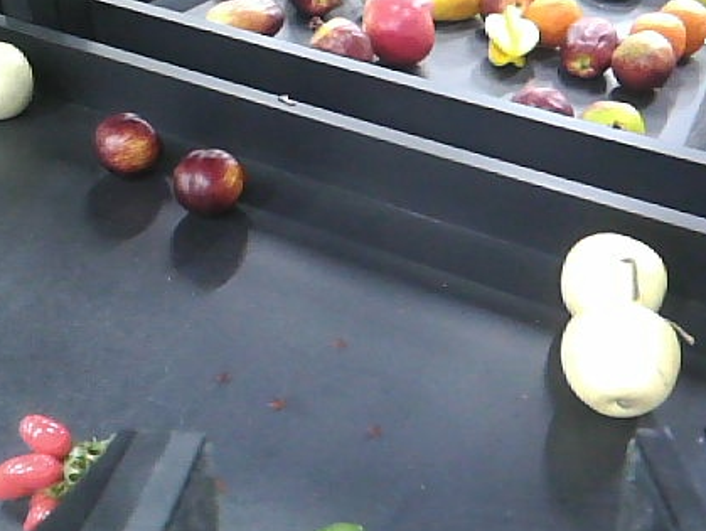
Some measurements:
So how far away from us is point (450, 278) in this picture, in millimeters? Answer: 736
Distance, point (435, 252) to point (450, 278), in millimeters? Answer: 42
How far does the camera sit from point (435, 252), in millimeters? Answer: 768
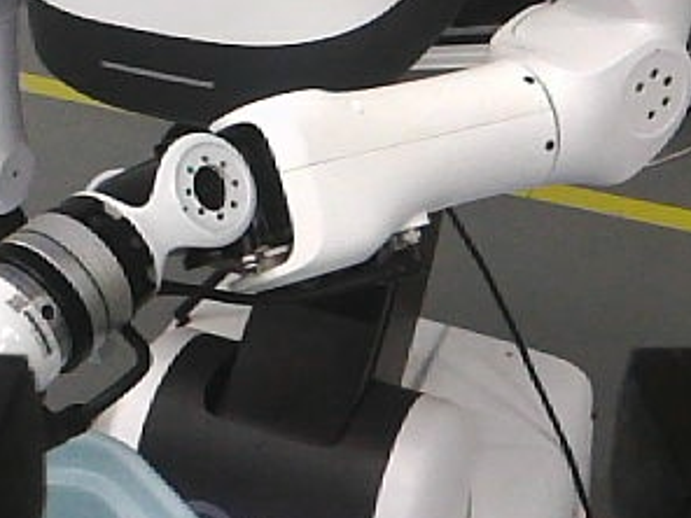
So how far away from us is point (514, 477) in this picture, in millimeters? Answer: 1097
Distance, point (358, 187) to point (106, 491), in millimeters? Answer: 176
How far does the camera sit from point (106, 491), in millimeters? Answer: 525
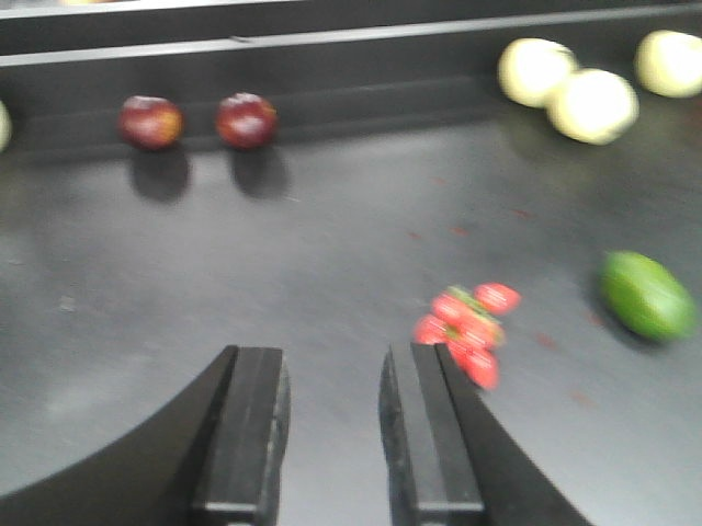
So how far away from us is point (637, 207) in this picture, in millimeters? Answer: 585
Distance, point (129, 152) to point (348, 76), in millimeters? Answer: 297
How far does the camera sit from point (128, 390), in millimeters? Answer: 421
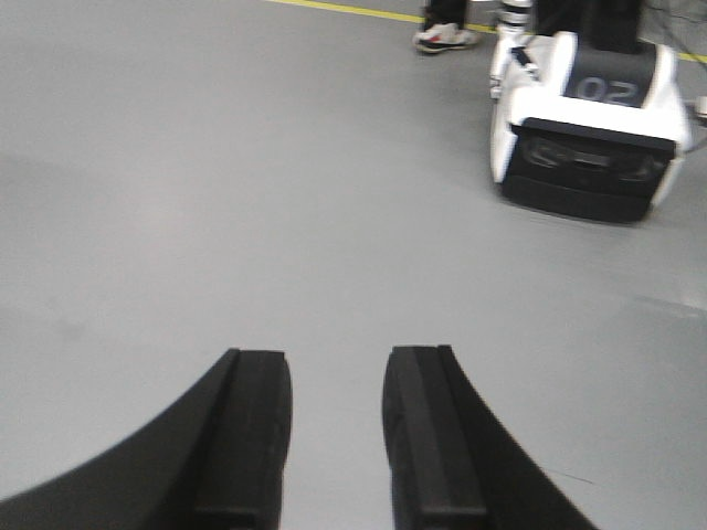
So how far away from us is point (541, 102) in this picture, in millimeters? Answer: 1449
Distance, point (471, 470) to point (473, 104), in millimeters? Answer: 2020
How far does the camera sit from point (340, 67), in millimeters? Answer: 2154
